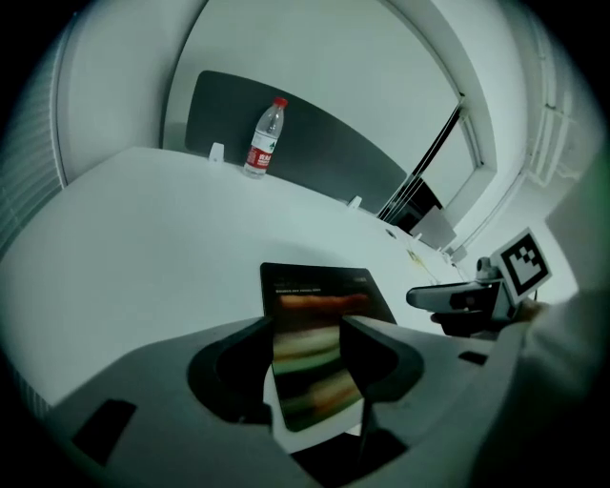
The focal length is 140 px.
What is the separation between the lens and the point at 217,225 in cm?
21.4

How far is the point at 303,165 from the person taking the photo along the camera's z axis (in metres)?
0.44

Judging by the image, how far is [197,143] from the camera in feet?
1.01

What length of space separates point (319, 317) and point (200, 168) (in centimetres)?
44.6

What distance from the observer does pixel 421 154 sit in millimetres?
637

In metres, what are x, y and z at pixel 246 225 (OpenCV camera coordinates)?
(-0.110, -0.034, 0.245)

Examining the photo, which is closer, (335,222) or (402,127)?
(335,222)

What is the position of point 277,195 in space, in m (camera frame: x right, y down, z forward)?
(-0.081, -0.132, 0.374)

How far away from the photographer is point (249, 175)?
37.0 cm

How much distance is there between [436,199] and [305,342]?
62.95 inches

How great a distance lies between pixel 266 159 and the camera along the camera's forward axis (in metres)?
0.35

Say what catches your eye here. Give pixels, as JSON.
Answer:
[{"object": "table", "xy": [143, 247]}]

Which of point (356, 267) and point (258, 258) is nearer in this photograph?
point (258, 258)

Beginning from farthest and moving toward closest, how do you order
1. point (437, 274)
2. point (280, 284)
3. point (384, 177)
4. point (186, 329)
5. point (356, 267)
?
point (437, 274) > point (384, 177) > point (356, 267) > point (280, 284) > point (186, 329)

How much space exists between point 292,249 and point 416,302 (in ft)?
0.70

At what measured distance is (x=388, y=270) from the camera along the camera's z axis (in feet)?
1.21

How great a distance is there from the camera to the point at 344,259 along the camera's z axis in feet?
1.00

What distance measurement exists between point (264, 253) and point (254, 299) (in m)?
0.08
